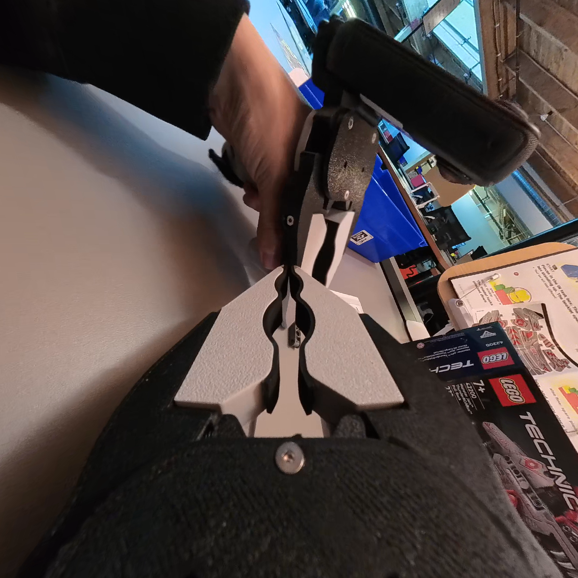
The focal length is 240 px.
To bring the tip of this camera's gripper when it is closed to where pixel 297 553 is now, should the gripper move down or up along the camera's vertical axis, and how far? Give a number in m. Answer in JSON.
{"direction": "down", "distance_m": 0.056}

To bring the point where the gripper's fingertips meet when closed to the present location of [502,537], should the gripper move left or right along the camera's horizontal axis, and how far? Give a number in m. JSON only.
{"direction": "right", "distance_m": 0.037}

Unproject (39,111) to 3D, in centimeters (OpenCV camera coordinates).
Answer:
(-13.9, -9.9, 13.6)

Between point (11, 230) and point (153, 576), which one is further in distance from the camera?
point (11, 230)

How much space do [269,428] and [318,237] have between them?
13.2cm

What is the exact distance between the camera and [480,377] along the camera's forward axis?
0.936 feet

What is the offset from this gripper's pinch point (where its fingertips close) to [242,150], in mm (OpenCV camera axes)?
(-30, -74, 2)

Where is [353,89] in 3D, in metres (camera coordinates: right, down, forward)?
(0.034, -0.104, 0.127)

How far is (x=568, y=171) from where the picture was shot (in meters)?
4.80

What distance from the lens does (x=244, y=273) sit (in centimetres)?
20.6

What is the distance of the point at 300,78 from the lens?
1.704 ft

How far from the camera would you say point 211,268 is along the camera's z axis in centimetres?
18.1

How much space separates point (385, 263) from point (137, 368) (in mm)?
584

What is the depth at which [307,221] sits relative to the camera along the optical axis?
5.81 inches

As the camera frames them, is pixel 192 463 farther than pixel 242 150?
No

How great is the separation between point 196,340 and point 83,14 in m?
0.16

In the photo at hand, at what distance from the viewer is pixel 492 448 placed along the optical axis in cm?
27.3

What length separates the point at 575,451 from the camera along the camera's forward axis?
0.771 feet

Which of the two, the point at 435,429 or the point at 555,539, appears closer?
the point at 435,429

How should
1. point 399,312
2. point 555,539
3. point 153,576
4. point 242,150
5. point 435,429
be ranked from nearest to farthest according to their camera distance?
point 153,576 < point 435,429 < point 242,150 < point 555,539 < point 399,312

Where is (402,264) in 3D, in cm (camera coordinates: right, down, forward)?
(114.0, -24.5, 242.6)

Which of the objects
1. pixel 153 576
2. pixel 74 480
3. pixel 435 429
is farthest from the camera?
pixel 74 480

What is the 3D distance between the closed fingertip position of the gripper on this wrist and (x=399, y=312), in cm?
42.8

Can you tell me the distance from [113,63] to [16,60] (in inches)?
1.98

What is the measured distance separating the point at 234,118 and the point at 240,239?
3.72 inches

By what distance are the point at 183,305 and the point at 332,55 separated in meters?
0.16

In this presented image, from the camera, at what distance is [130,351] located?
12.0 centimetres
